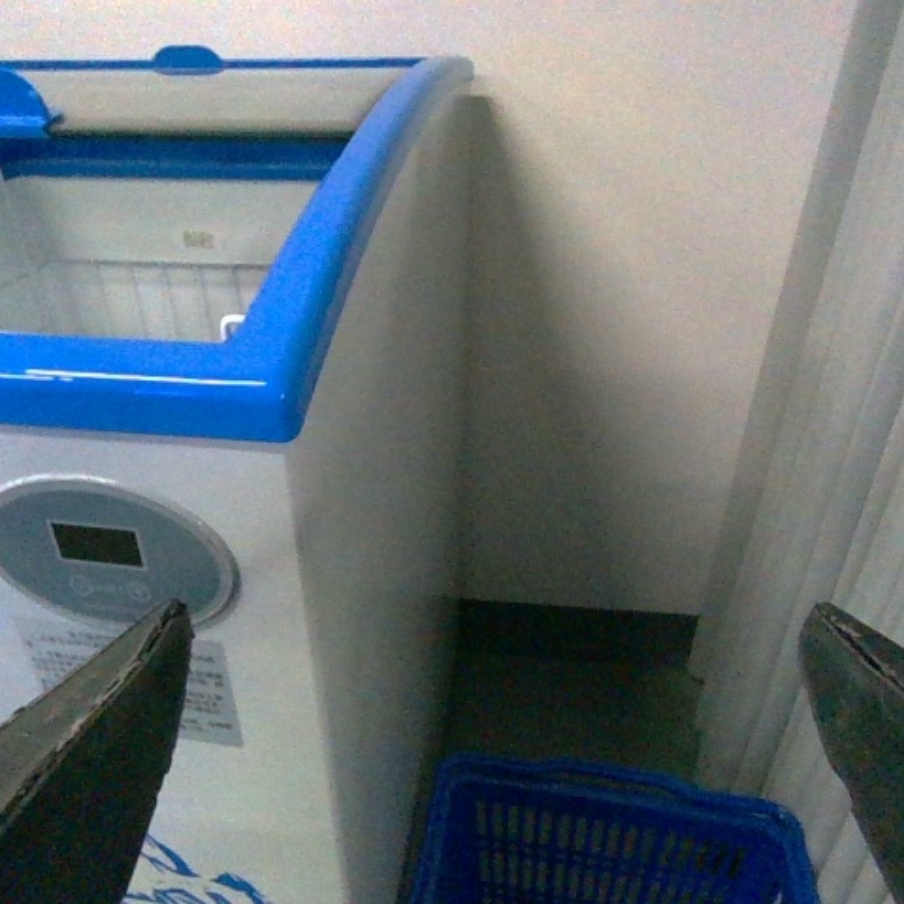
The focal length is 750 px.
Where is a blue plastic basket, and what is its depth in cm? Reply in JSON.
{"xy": [560, 829], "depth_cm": 70.3}
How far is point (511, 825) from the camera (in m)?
0.714
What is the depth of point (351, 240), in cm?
34.4
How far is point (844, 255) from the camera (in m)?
0.614
